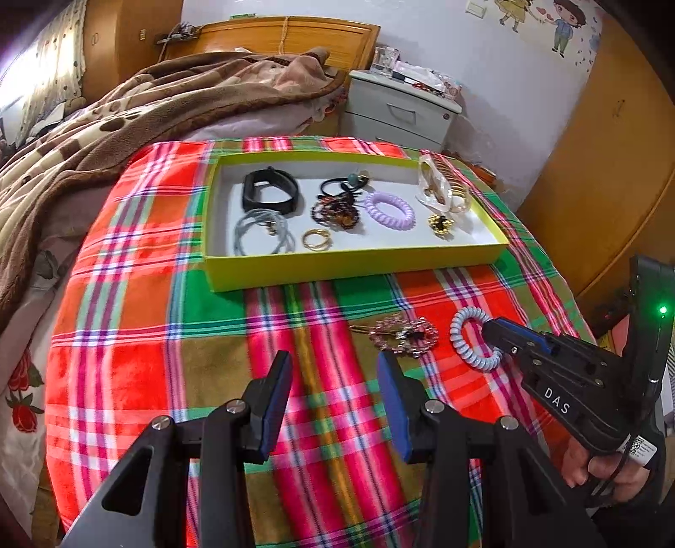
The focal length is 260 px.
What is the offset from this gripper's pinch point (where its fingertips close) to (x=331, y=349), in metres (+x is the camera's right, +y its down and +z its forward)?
(-0.001, 0.002, 0.027)

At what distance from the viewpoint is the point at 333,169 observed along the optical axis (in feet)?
0.876

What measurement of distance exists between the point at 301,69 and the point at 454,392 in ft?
3.034

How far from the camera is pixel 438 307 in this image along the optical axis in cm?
19.1

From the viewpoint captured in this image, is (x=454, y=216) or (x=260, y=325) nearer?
(x=260, y=325)

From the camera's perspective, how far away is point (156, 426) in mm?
61

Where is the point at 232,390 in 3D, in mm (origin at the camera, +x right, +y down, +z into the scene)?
(-56, 55, 129)

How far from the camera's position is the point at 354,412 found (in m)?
0.136

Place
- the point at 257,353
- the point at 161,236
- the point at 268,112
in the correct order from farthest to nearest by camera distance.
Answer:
the point at 268,112, the point at 161,236, the point at 257,353

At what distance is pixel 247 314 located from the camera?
15.9 centimetres

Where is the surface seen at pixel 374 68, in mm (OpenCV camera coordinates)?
(142, -778, 655)

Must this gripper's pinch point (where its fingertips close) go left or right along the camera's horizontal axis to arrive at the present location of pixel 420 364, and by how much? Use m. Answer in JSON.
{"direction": "right", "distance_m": 0.058}

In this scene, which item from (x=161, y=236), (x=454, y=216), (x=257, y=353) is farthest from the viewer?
(x=454, y=216)

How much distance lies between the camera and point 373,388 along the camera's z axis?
0.481 ft

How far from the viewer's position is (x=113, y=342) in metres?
0.122

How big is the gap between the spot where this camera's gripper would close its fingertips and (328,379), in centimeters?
2.3

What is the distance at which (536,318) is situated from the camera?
21.3 cm

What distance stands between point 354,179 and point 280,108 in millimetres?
426

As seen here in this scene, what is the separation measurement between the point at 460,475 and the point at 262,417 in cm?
6.0

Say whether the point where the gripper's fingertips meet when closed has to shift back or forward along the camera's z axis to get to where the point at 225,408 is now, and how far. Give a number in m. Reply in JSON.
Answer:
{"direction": "back", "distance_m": 0.057}

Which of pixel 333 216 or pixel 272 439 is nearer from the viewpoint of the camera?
pixel 272 439

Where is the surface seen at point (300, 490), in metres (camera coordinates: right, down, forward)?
(-0.017, 0.103, 0.104)

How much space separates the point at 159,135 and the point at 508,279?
578 mm

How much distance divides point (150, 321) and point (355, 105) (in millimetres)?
922

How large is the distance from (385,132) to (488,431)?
0.953 meters

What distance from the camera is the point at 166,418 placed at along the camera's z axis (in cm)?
6.6

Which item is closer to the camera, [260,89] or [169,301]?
[169,301]
